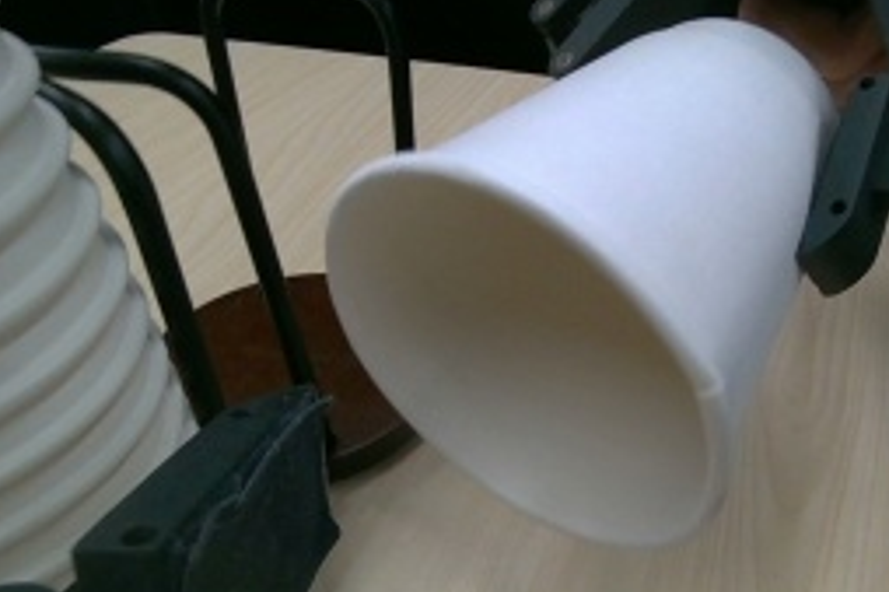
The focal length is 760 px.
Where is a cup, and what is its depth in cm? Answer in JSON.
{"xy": [663, 201], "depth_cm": 11.3}
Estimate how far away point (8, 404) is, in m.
0.12
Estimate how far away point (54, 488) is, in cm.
13.4
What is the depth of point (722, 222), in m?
0.12
